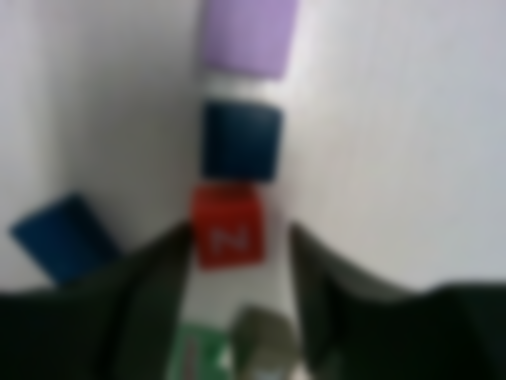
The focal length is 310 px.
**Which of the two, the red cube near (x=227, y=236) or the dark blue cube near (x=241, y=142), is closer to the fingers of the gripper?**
the red cube

